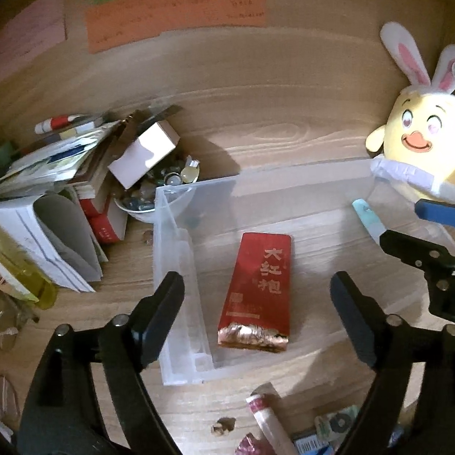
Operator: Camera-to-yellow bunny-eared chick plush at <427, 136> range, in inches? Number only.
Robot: 9
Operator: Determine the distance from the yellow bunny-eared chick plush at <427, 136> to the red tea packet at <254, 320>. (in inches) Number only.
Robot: 12
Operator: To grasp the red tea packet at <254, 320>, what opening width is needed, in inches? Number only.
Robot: 2
